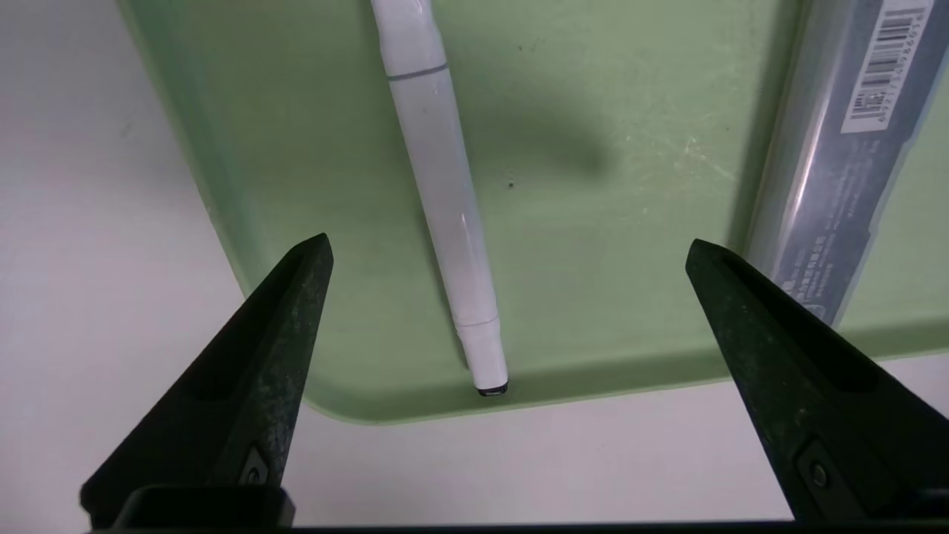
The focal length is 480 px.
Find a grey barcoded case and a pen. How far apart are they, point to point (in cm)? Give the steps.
Grey barcoded case: pixel (830, 185), depth ≈ 14.1 cm
Pen: pixel (438, 170), depth ≈ 13.3 cm
Offset across the image ≈ 11.7 cm
Depth offset = 14.1 - 13.3 = 0.8 cm
Distance = √(offset across the image² + depth offset²) = √(11.7² + 0.8²) = 11.7 cm
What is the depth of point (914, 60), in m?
0.125
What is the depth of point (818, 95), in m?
0.129
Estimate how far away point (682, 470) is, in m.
0.237
